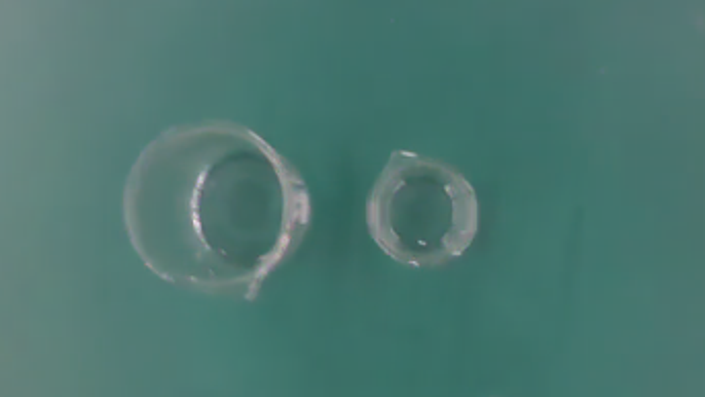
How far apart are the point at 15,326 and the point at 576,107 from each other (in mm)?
380

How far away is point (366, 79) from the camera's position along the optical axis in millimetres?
580

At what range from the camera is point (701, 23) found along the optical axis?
22.20 inches

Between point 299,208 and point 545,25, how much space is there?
18.7 centimetres

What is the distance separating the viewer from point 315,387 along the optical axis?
580mm

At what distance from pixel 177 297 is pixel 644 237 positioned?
0.29 m

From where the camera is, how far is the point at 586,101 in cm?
56.9

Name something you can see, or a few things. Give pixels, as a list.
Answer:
- small beaker [424,212]
- large beaker [214,204]

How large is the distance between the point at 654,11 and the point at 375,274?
23.2cm

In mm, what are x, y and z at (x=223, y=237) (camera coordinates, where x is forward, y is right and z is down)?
(586, -82, 25)

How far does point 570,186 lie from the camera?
569 millimetres

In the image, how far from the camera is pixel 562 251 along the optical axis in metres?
0.57

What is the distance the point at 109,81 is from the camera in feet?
1.95

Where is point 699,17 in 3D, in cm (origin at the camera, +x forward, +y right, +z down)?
(56.4, 20.8, -10.8)

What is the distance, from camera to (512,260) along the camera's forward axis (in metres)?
0.57
